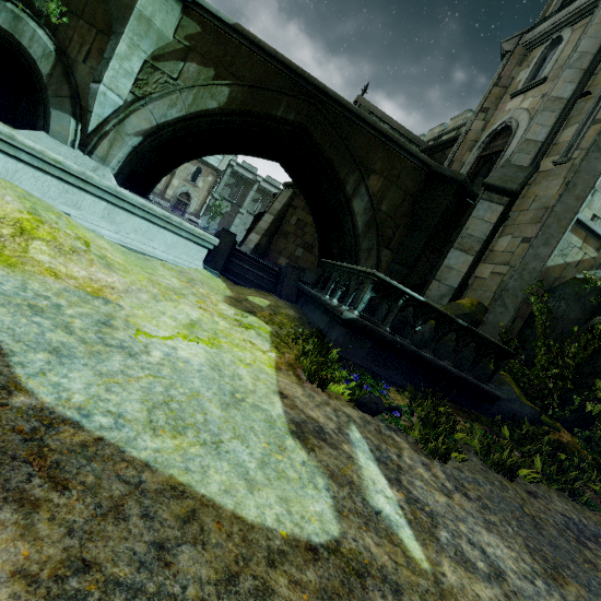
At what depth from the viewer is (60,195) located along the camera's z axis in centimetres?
571

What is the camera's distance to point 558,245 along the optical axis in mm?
8938

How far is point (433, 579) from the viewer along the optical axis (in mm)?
2658

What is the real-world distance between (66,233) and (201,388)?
11.2 feet

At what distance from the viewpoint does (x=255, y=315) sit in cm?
693

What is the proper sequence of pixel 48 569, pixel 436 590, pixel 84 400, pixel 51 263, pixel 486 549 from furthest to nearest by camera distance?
pixel 51 263 > pixel 486 549 > pixel 436 590 > pixel 84 400 > pixel 48 569

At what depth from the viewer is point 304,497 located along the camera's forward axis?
269cm

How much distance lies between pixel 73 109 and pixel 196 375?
28.2 feet

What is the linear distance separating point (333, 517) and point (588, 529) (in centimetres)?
488

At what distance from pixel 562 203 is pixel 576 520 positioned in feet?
23.8

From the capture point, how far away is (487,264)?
11.2 meters

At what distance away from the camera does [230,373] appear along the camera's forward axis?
400cm

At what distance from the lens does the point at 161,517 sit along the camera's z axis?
1.82 m

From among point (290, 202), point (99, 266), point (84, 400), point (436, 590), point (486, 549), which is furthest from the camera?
point (290, 202)

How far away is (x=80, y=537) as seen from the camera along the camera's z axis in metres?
1.50

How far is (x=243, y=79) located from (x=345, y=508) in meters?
10.0

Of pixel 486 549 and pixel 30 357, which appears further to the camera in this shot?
pixel 486 549

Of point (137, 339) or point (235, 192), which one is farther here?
point (235, 192)

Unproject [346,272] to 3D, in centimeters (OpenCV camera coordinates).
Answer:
(105, -64, 820)

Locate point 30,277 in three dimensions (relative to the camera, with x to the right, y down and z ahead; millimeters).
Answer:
(-2779, -239, 3453)

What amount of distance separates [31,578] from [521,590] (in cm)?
383

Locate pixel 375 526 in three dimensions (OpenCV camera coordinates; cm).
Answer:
(61, 187, 288)

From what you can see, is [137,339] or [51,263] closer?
[137,339]
